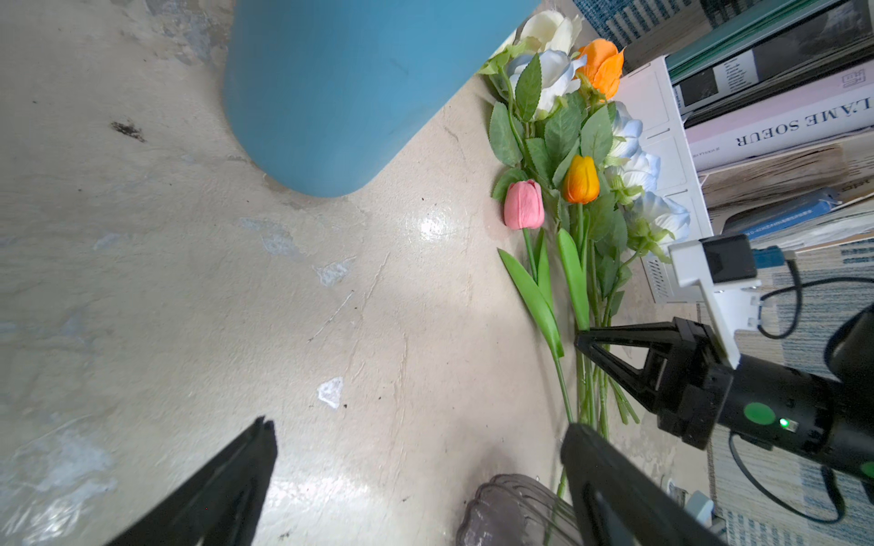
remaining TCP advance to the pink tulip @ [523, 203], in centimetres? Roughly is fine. 21 cm
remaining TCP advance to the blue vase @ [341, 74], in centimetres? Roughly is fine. 6 cm
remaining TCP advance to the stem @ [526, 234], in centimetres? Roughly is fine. 21 cm
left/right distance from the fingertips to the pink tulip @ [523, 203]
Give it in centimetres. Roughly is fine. 9 cm right
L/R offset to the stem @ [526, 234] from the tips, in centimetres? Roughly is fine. 10 cm right
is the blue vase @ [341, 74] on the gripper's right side no
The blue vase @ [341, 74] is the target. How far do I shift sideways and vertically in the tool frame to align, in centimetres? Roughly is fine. 3 cm left; 10 cm up
